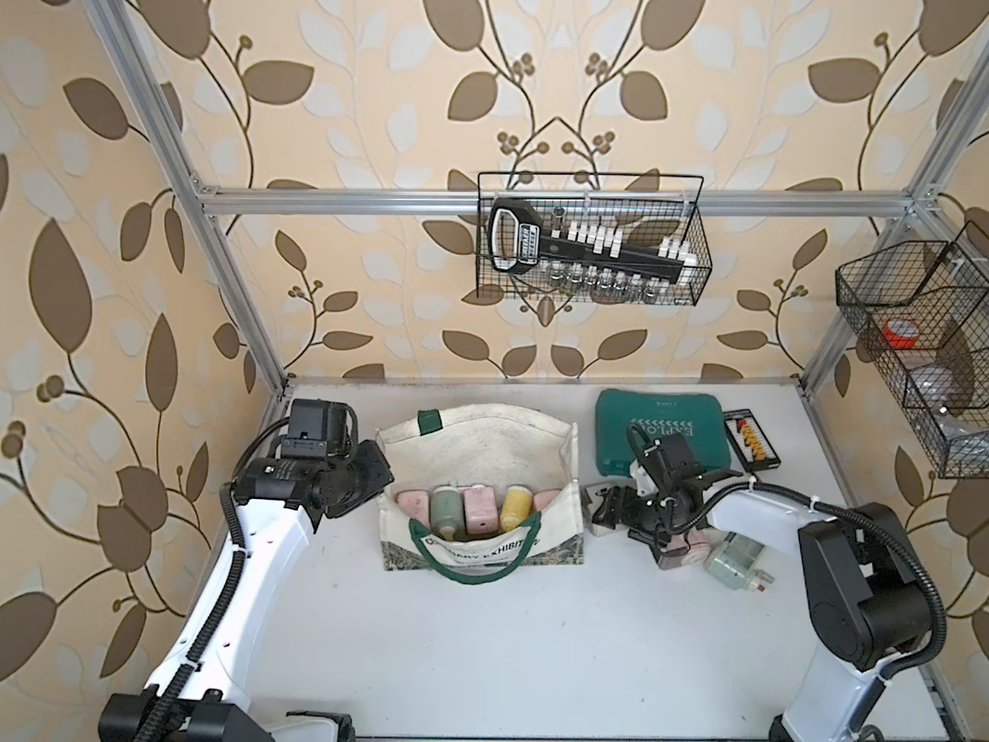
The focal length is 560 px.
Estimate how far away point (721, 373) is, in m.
1.24
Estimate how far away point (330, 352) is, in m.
1.20
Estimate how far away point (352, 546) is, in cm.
97.2
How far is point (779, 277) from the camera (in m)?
1.06
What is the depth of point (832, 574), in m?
0.50
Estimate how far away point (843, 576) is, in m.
0.50
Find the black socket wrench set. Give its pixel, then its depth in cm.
(566, 255), 86.5 cm
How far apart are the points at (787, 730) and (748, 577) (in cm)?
26.7
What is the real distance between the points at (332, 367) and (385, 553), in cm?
50.4
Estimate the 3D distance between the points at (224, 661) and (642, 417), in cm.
85.3
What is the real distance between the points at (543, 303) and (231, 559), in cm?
78.8
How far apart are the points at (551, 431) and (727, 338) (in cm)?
52.4
